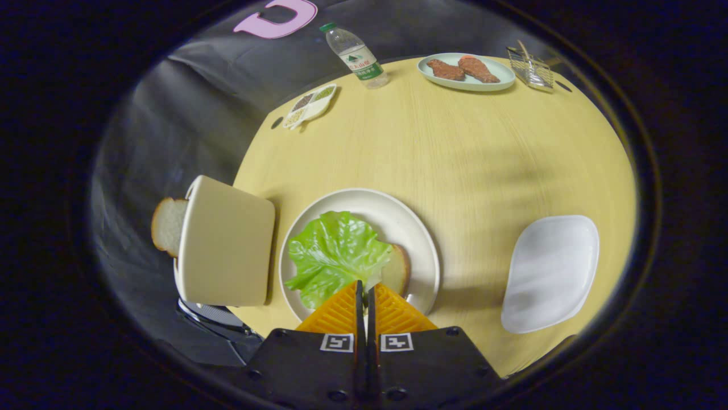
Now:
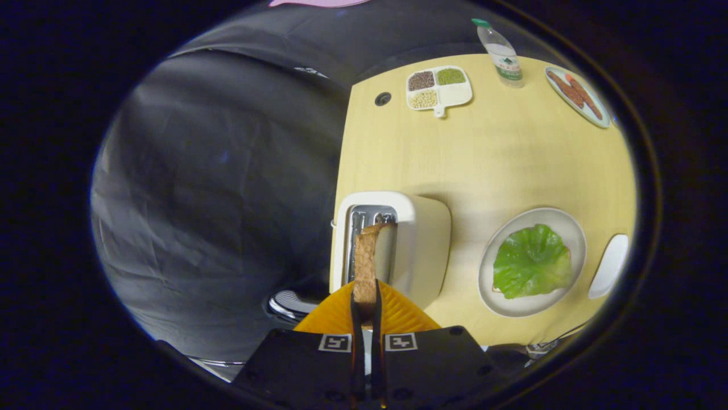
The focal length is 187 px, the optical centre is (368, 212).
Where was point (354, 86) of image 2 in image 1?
[268, 115]
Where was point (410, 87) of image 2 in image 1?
[293, 109]
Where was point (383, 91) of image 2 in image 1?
[280, 116]
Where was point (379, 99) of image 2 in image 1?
[275, 124]
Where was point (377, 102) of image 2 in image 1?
[272, 126]
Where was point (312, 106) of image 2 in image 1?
[232, 130]
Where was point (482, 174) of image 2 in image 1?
[309, 173]
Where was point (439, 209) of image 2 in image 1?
[248, 200]
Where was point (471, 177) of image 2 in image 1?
[301, 177]
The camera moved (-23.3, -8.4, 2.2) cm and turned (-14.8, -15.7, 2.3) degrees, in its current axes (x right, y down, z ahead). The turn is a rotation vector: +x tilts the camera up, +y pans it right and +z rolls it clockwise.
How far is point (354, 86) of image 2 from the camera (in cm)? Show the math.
In image 1: (268, 115)
Lens distortion: too large to triangulate
Depth by eye ≈ 53.8 cm
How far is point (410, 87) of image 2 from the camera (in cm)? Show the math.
In image 1: (293, 109)
Lens distortion: too large to triangulate
Depth by eye ≈ 36.5 cm
